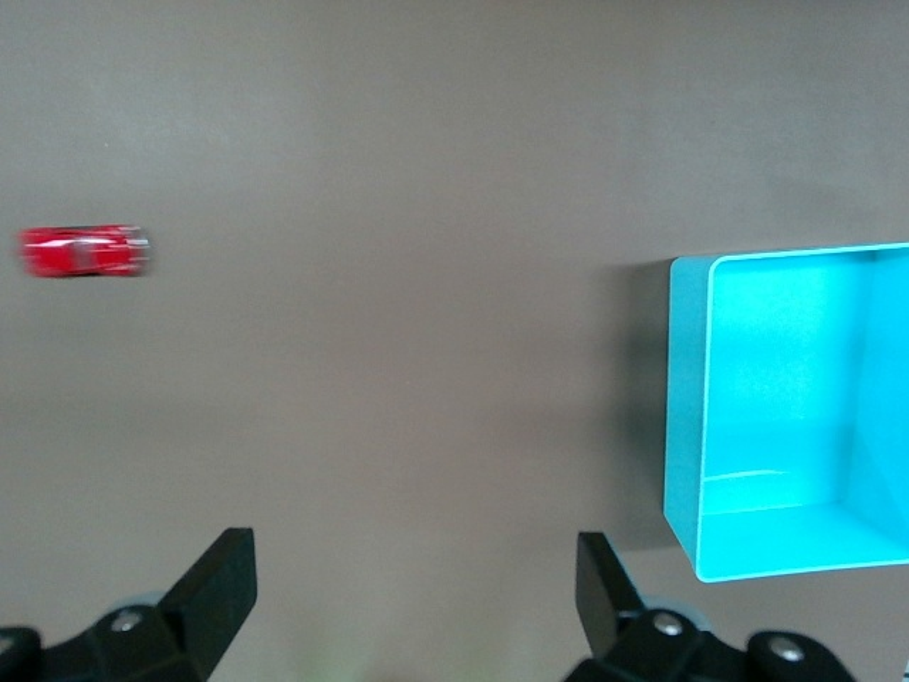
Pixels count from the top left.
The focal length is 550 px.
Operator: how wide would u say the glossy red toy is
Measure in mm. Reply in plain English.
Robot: Best guess: 46mm.
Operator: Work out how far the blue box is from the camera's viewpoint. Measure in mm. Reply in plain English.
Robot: Estimated at 606mm.
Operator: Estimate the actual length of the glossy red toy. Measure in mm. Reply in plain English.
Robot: Best guess, 120mm.
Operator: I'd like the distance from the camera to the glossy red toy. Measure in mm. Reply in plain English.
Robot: I'd estimate 528mm.
